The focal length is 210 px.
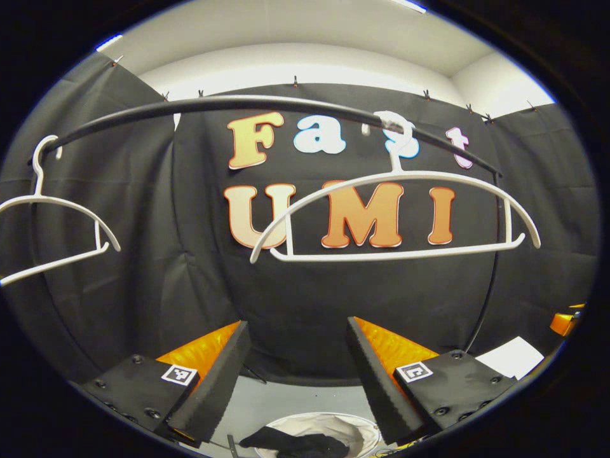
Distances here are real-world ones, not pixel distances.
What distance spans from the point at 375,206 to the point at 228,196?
71.5 centimetres

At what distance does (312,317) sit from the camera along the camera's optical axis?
986 mm

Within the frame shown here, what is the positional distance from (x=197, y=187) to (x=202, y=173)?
0.305 ft

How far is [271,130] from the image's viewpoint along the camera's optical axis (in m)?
0.927

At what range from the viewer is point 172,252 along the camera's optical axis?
86.6cm

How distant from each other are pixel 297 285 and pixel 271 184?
1.878 ft

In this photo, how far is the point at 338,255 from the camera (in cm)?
88.0

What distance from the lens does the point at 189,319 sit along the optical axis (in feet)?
2.720

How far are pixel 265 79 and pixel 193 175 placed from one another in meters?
0.817

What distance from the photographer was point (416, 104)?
0.875 metres

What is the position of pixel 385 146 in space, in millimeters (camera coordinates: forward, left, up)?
(900, -413, 475)

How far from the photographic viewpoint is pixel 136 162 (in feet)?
2.101

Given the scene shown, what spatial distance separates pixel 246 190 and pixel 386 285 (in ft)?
2.899

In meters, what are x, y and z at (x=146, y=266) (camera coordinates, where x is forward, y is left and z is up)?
(0.689, 0.706, -0.190)

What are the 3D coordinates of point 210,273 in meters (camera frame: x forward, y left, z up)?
(0.994, 0.515, -0.277)

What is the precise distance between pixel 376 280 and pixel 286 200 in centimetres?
62.9

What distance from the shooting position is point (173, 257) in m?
0.870

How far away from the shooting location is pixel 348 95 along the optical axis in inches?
35.62
